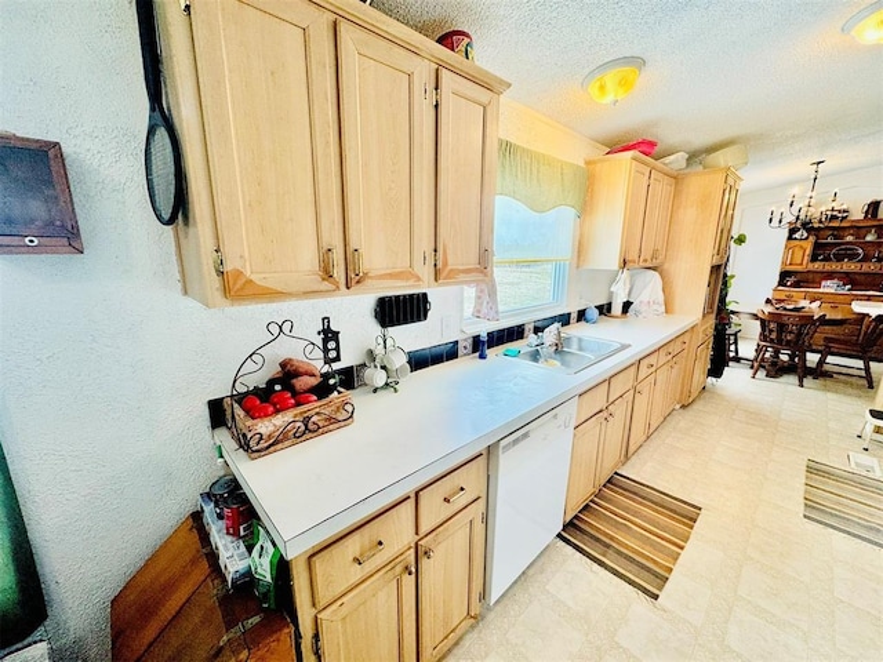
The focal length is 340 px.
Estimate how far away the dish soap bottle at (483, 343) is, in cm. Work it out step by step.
Edges: (482, 331), (482, 359)
True span ≈ 16.3 cm
Span in pixels = 359 - 331 = 28 px
Depth = focal length × true span / span in pixels = 340 × 16.3 / 28 = 197.9 cm
